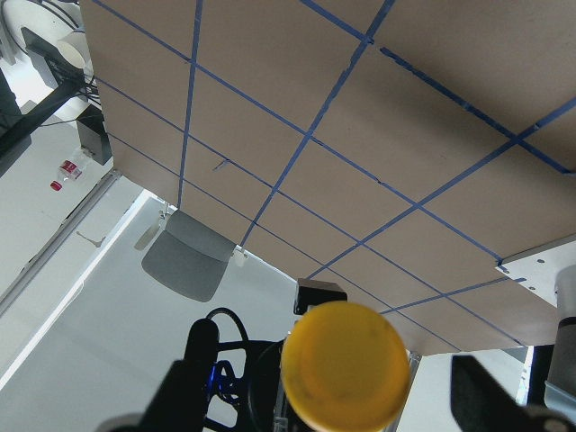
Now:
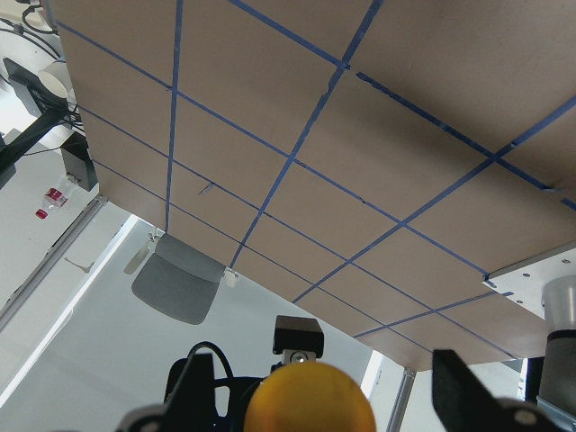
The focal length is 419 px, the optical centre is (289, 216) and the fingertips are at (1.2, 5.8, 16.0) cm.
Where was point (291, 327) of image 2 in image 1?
[313, 286]
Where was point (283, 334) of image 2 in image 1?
[307, 292]
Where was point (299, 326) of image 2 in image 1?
[321, 286]
